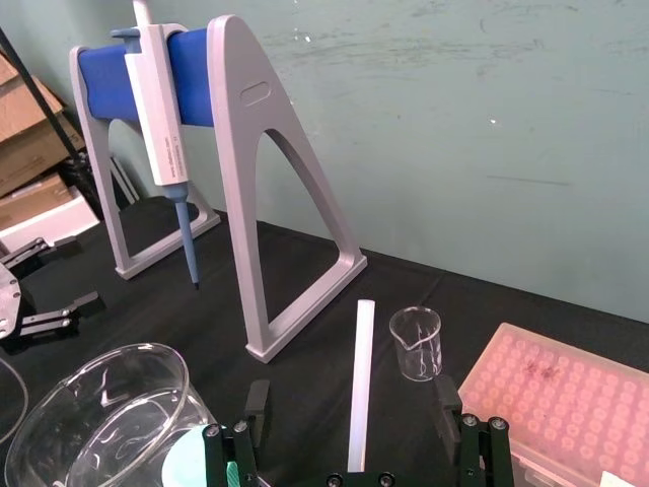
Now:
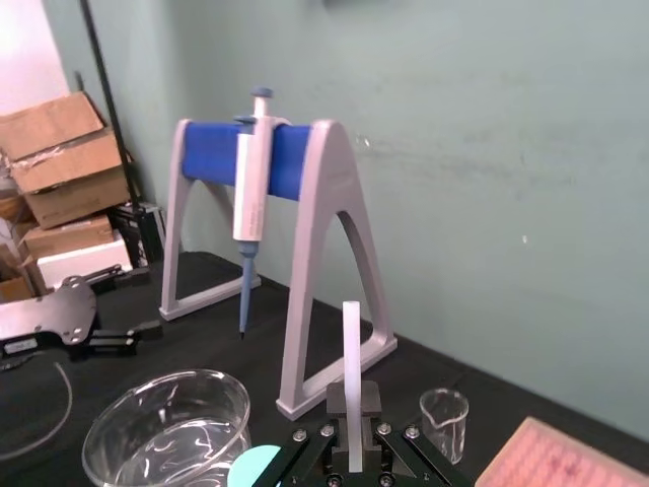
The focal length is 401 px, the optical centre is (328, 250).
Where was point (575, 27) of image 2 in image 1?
out of view
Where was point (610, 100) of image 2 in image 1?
out of view
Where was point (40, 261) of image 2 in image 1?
[1, 234]
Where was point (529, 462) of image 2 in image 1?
[505, 371]
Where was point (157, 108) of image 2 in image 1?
[71, 39]
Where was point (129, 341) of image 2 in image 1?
[65, 322]
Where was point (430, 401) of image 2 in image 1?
[400, 322]
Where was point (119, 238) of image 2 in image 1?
[77, 195]
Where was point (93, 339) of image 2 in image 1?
[24, 328]
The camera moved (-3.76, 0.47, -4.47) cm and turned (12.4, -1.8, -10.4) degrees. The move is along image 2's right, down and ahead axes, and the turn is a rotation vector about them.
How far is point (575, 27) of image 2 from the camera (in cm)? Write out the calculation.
Match in image 1: out of view, so can't triangulate
Depth by eye: about 49.7 cm
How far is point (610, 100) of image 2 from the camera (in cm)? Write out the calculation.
Match in image 1: out of view, so can't triangulate
Depth by eye: about 49.4 cm
